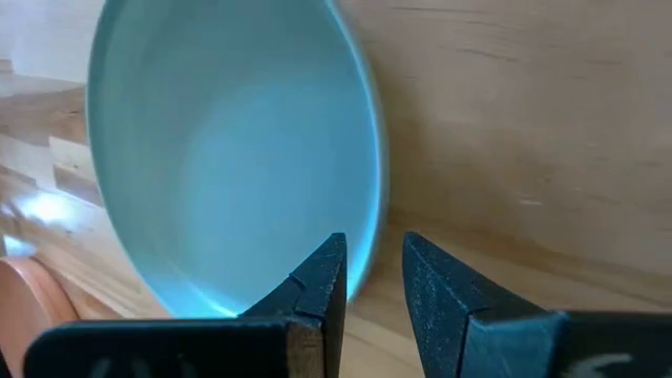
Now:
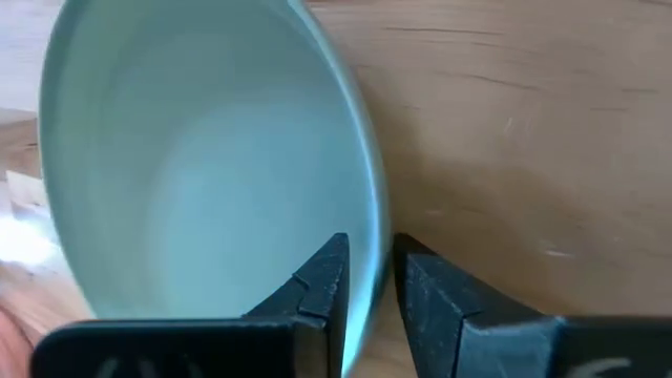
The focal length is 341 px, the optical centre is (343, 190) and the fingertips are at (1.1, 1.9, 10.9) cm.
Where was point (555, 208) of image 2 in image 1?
[531, 163]
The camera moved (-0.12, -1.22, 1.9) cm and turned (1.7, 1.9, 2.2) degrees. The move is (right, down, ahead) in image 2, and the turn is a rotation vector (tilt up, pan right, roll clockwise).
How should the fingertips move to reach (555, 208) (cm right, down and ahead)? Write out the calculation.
Same point in image 1: (531, 163)
Lens distortion: small
With the camera's turn undone = (531, 163) rotated by (-1.7, -1.9, -2.2) degrees = (515, 167)
Parallax in y = 167 − 208 = -41 px
Pixels from centre = 167 − 190 = -23 px
Depth = (focal length × move down − pixels from centre × move ahead) / parallax = (341 × (-1.22) − (-23) × 1.9) / (-41) = (-416.02 − (-43.7)) / (-41) = -372.32 / (-41) = 9.1 cm
Right of the camera = (x − centre x) × depth / focal length = (555 − 343) × 9.1 / 341 = 5.7 cm
Down from the camera = (y − centre y) × depth / focal length = (208 − 190) × 9.1 / 341 = 0.5 cm
Offset = (right, down, depth) − fingertips = (5.7, 0.5, 9.1) − (1.1, 1.9, 10.9) = (4.6, -1.4, -1.8) cm
Between the fingers? no
